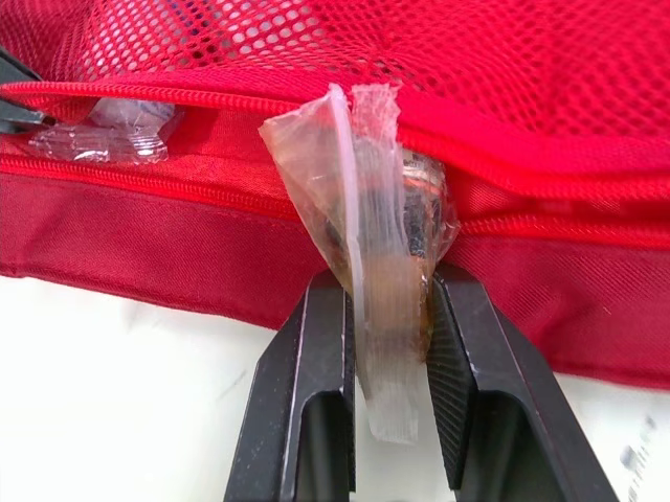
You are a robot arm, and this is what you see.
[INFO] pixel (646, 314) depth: 8.7 centimeters
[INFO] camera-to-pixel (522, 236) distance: 8.8 centimeters
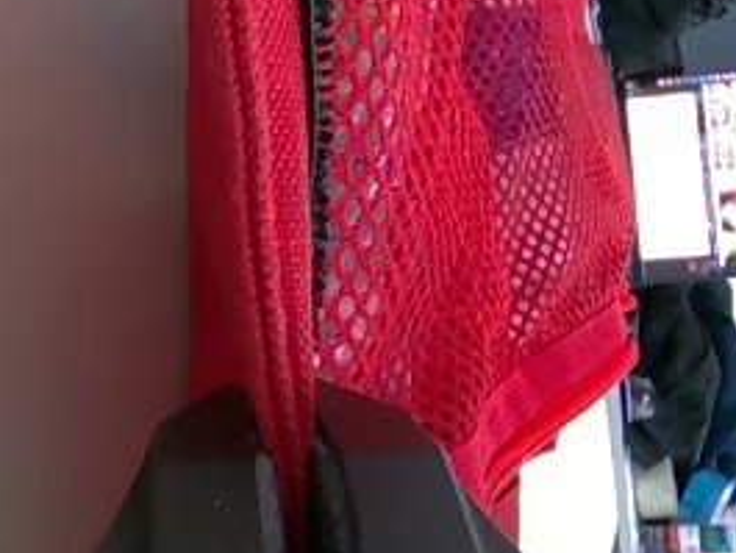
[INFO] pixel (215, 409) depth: 7.8 centimeters
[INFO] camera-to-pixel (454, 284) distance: 14.8 centimeters
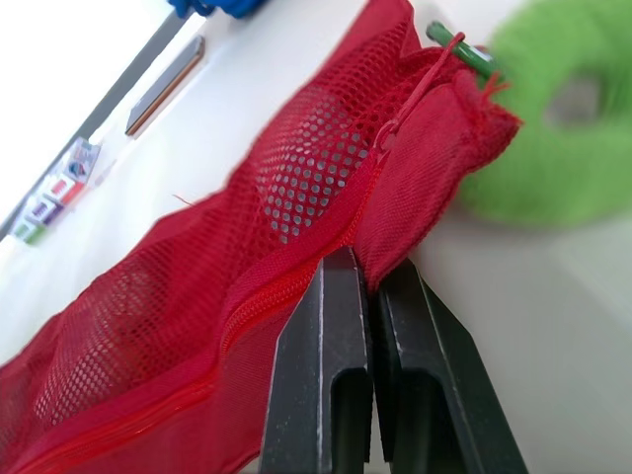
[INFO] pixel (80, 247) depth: 43.7 centimeters
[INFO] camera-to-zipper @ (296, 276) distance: 11.3 centimeters
